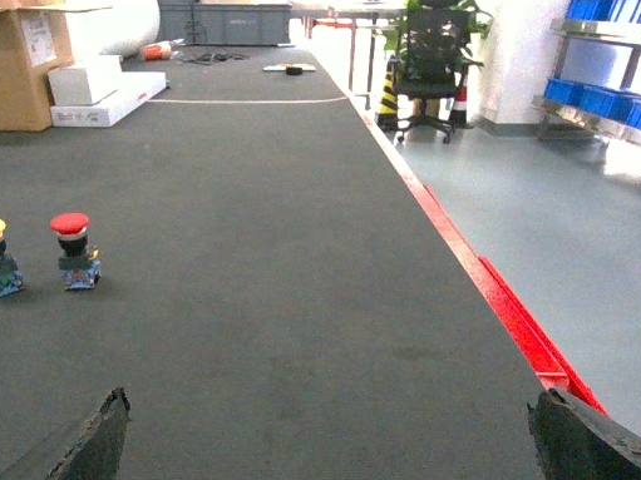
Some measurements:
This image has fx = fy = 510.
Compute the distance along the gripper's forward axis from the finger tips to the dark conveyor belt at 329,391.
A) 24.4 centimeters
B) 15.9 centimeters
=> A
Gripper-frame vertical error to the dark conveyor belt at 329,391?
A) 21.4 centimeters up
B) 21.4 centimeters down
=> B
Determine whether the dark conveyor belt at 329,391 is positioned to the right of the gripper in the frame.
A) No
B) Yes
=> B
